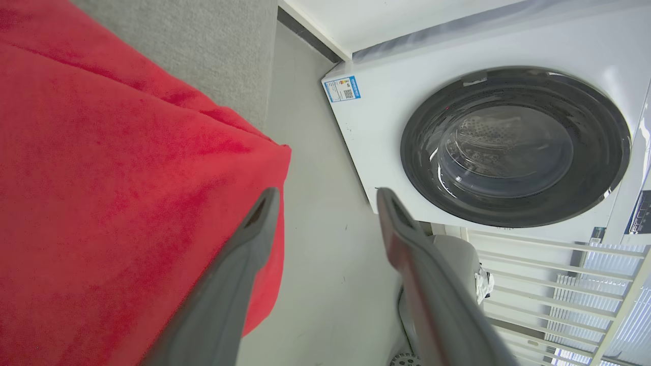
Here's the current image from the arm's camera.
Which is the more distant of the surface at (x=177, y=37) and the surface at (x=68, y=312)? The surface at (x=177, y=37)
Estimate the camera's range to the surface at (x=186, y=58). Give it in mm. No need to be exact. 148 mm
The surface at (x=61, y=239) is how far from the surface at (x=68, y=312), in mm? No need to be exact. 35 mm
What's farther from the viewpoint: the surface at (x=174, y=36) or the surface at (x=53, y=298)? The surface at (x=174, y=36)
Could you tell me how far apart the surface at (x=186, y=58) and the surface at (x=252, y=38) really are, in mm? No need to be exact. 63 mm
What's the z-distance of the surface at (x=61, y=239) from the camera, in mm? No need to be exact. 104 mm
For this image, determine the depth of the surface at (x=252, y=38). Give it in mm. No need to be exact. 191 mm
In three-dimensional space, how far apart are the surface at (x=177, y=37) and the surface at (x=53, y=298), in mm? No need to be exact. 147 mm
